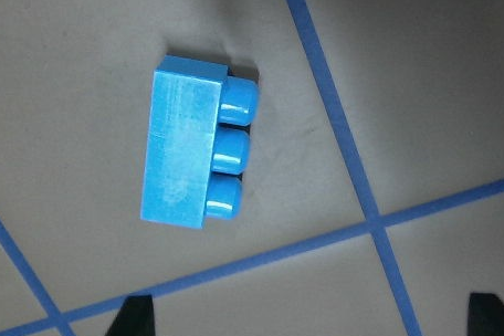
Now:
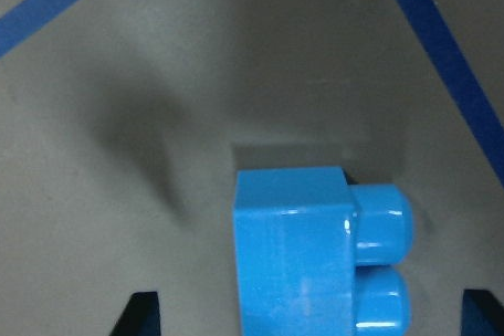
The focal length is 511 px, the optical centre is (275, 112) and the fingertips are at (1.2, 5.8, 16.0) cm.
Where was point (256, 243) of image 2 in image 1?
[164, 91]
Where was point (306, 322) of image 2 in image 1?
[185, 146]
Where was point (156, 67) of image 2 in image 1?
out of view
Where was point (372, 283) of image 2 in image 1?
[228, 136]
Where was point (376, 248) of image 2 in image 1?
[232, 110]
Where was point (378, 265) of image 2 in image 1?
[233, 125]
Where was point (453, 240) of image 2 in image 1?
[288, 128]
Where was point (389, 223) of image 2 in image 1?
[243, 99]
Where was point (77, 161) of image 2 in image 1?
[67, 27]
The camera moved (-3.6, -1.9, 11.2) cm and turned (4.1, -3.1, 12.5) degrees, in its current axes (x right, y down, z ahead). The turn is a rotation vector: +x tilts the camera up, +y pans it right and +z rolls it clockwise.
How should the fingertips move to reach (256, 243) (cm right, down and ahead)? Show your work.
Same point in image 1: (164, 91)
Lens distortion: small
With the camera's turn undone = (164, 91) rotated by (-4.1, 3.1, -12.5) degrees = (194, 149)
Disparity in y = 149 - 243 = -94 px
Pixels from centre = 149 - 112 = 37 px
Depth = (focal length × move down - pixels from centre × move ahead) / disparity = (511 × (-1.9) - 37 × 11.2) / (-94) = (-970.9 - 414.4) / (-94) = -1385.3 / (-94) = 14.7 cm
Right of the camera = (x - centre x) × depth / focal length = (256 - 275) × 14.7 / 511 = -0.5 cm
Down from the camera = (y - centre y) × depth / focal length = (243 - 112) × 14.7 / 511 = 3.8 cm
Offset = (right, down, depth) - fingertips = (-0.5, 3.8, 14.7) - (1.2, 5.8, 16.0) = (-1.7, -2.0, -1.3) cm
Would closing now pinch that exact spot? no
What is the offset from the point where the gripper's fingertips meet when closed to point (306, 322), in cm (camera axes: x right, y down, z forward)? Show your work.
Same point in image 1: (185, 146)
Lens distortion: small
With the camera's turn undone = (185, 146) rotated by (-4.1, 3.1, -12.5) degrees = (226, 198)
Disparity in y = 198 - 322 = -124 px
Pixels from centre = 198 - 112 = 86 px
Depth = (focal length × move down - pixels from centre × move ahead) / disparity = (511 × (-1.9) - 86 × 11.2) / (-124) = (-970.9 - 963.2) / (-124) = -1934.1 / (-124) = 15.6 cm
Right of the camera = (x - centre x) × depth / focal length = (306 - 275) × 15.6 / 511 = 0.9 cm
Down from the camera = (y - centre y) × depth / focal length = (322 - 112) × 15.6 / 511 = 6.4 cm
Offset = (right, down, depth) - fingertips = (0.9, 6.4, 15.6) - (1.2, 5.8, 16.0) = (-0.3, 0.6, -0.4) cm
Would closing now pinch that exact spot? yes
